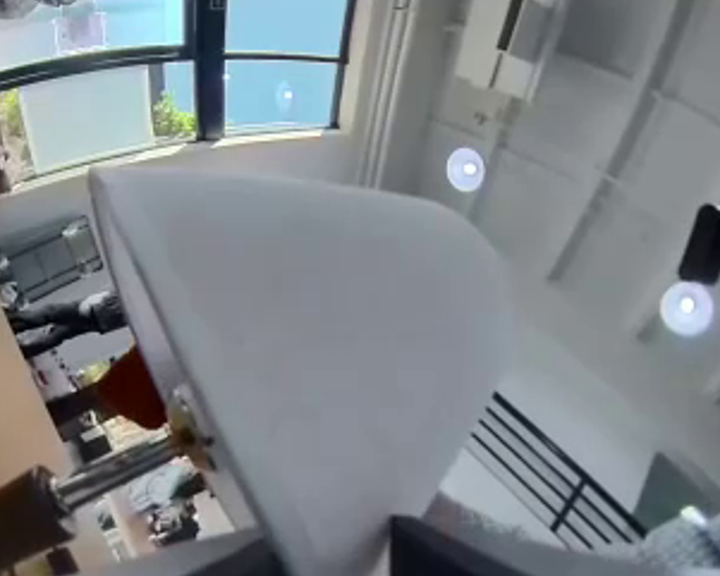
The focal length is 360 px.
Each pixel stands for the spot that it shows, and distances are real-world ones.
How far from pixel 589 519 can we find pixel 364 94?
17.223 ft

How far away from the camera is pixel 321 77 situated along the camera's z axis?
4325mm

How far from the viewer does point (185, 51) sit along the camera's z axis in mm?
3082

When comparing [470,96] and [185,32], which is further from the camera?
[470,96]

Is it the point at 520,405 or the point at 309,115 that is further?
the point at 309,115

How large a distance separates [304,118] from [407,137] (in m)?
1.49

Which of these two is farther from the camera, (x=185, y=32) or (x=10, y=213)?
(x=185, y=32)

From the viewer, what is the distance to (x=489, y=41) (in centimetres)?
375.7

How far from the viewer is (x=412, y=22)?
3885mm

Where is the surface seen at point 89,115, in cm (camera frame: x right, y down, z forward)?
(-247.8, -172.5, 279.1)

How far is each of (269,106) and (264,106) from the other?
61mm

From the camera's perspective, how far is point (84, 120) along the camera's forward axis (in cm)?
277.9

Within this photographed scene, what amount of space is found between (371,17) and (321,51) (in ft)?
2.37

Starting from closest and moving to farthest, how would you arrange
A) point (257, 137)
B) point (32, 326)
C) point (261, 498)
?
point (261, 498) → point (32, 326) → point (257, 137)

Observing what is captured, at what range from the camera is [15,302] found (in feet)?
7.94

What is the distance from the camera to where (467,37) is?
391.9 cm

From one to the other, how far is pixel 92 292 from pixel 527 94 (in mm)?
5218

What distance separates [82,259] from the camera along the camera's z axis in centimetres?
303.7

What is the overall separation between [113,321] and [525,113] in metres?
5.08

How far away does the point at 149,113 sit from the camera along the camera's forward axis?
320.7cm

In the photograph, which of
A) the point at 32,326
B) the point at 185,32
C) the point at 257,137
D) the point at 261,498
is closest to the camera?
the point at 261,498

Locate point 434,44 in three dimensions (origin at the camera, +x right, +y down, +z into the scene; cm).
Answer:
(99.5, -324.8, 441.7)

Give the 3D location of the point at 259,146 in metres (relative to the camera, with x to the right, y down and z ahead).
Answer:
(-1.117, -1.636, 3.968)
